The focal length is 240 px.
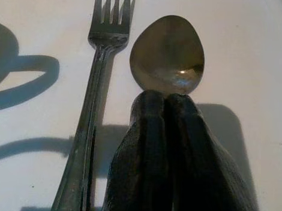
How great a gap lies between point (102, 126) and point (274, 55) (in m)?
0.12

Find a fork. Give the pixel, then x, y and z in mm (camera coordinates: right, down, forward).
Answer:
(100, 63), at (-22, -23, 131)

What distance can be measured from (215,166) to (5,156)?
0.08 meters

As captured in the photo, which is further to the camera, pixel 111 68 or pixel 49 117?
pixel 111 68

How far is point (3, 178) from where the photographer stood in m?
0.09

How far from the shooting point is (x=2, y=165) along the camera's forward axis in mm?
96

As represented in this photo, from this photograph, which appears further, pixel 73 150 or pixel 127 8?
pixel 127 8

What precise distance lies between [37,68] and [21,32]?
3.5 centimetres

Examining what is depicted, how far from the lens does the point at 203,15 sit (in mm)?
172

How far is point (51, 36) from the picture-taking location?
14.6 cm

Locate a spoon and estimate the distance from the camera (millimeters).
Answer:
(168, 53), 132 millimeters

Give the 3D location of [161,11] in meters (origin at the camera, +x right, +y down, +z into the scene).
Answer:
(0.015, -0.068, 0.170)

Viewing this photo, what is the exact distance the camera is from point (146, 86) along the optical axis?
0.13 m

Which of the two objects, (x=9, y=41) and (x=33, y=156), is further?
(x=9, y=41)

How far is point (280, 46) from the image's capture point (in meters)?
0.16

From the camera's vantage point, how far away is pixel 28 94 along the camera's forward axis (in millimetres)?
117

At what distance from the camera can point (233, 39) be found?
155 mm

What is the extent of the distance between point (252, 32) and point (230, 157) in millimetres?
123

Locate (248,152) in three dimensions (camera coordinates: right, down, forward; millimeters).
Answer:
(48, 21, 110)
